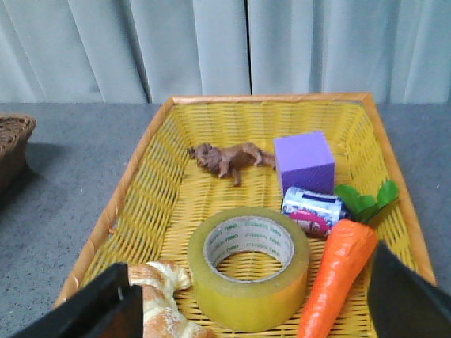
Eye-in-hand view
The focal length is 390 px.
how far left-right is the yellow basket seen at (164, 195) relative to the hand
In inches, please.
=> Roughly 4.0 in left.
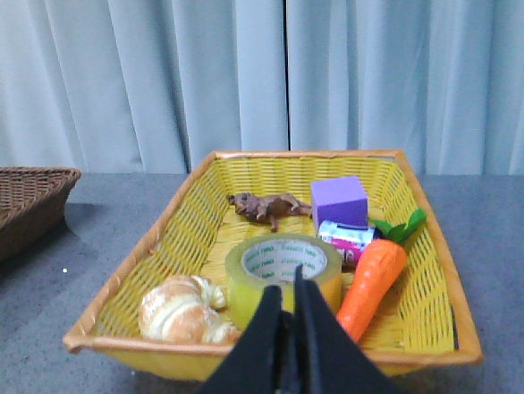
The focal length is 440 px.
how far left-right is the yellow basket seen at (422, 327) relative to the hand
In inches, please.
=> Roughly 4.2 in right.
